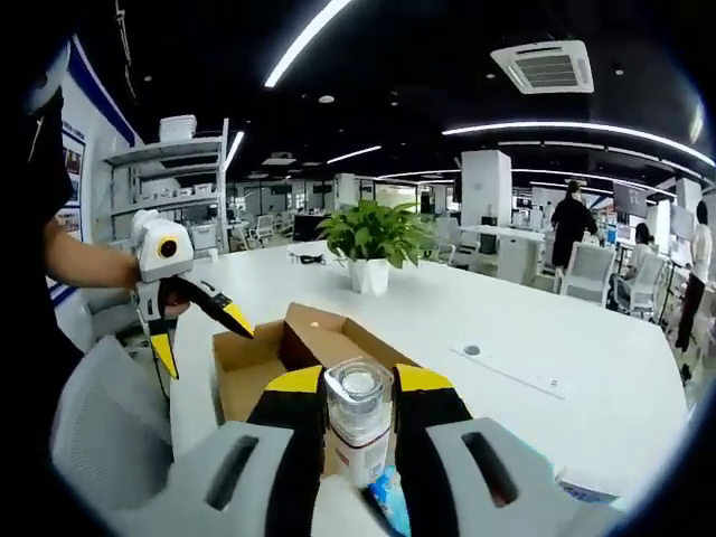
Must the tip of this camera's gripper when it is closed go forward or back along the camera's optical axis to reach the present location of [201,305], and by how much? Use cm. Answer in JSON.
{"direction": "forward", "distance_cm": 11.6}

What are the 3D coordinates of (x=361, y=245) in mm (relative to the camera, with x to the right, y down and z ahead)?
(8, -60, 738)

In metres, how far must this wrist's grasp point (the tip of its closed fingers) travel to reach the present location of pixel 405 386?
0.040

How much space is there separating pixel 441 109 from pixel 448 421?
4141 millimetres

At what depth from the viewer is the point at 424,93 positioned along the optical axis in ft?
8.558

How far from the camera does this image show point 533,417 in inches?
9.72

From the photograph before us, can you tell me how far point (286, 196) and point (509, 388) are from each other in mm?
6702

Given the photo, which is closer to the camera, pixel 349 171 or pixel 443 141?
pixel 443 141

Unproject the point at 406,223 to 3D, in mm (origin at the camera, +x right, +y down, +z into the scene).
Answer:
(162, -143, 793)

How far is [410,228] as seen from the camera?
0.779 metres

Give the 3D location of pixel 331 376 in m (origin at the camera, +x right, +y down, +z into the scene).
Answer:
(-0.013, 0.053, 0.103)

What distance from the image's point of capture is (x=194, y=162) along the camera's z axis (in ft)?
9.027

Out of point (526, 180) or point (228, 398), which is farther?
point (526, 180)

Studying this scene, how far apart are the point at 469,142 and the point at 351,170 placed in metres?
3.220

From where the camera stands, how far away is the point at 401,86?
249.3cm

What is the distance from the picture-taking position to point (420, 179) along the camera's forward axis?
226.24 inches

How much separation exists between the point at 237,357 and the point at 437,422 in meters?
0.449

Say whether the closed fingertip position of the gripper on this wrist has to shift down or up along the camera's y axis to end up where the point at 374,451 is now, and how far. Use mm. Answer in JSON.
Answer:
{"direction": "down", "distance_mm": 55}

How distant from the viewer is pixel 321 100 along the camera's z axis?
2.802 meters

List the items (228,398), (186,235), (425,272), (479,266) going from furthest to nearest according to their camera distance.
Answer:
1. (479,266)
2. (425,272)
3. (228,398)
4. (186,235)

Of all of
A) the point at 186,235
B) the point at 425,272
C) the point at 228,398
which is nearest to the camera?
the point at 186,235

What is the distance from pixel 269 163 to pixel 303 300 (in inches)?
241.90

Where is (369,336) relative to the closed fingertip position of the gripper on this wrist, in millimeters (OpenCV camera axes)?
(10, 94, 351)

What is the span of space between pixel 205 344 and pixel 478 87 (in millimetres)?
3614

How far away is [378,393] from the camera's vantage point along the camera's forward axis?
0.093m

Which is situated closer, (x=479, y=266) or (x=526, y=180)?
(x=479, y=266)

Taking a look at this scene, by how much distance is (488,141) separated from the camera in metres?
4.258
